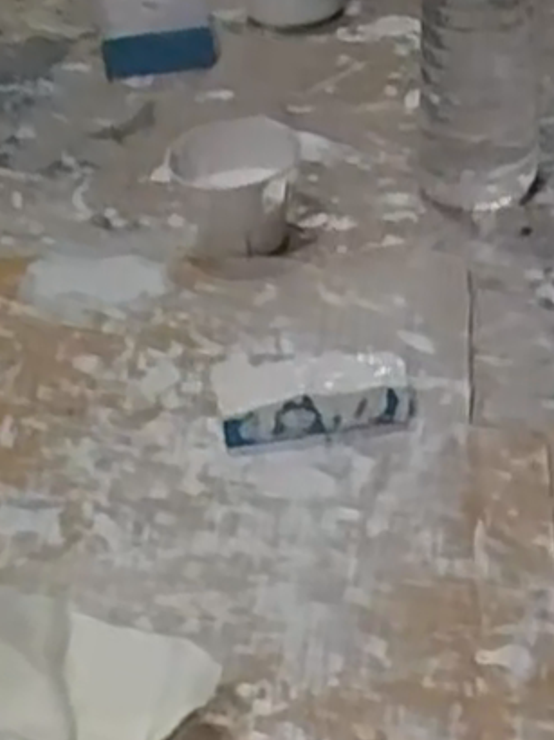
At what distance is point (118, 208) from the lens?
0.656 metres

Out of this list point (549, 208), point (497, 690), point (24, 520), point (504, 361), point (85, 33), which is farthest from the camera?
point (85, 33)

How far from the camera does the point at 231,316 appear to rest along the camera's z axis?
560 mm

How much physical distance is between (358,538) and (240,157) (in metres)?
0.239

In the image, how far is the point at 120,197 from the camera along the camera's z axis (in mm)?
665

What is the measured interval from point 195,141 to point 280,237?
0.210 feet

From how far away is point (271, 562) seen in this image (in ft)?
1.463

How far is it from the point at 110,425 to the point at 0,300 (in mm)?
111

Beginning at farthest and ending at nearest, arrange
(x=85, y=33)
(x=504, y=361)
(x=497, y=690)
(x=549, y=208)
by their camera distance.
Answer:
1. (x=85, y=33)
2. (x=549, y=208)
3. (x=504, y=361)
4. (x=497, y=690)

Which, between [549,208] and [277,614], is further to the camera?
[549,208]

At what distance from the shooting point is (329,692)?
1.312ft

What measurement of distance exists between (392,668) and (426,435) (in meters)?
0.114

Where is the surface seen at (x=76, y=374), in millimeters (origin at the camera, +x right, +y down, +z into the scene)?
(-85, 2, 538)

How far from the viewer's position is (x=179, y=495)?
0.473 meters

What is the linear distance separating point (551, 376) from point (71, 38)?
456 mm

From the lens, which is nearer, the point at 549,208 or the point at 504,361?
the point at 504,361

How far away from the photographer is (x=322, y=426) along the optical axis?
49.1 cm

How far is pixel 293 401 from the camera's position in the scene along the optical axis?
48.5 cm

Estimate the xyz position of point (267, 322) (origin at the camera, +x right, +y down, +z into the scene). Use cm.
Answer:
(-0.4, -2.1, 55.7)

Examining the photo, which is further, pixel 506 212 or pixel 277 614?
pixel 506 212

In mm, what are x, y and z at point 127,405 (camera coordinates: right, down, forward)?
(-62, 14, 522)

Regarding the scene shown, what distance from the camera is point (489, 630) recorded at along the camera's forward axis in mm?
416

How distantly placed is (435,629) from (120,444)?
0.498 feet
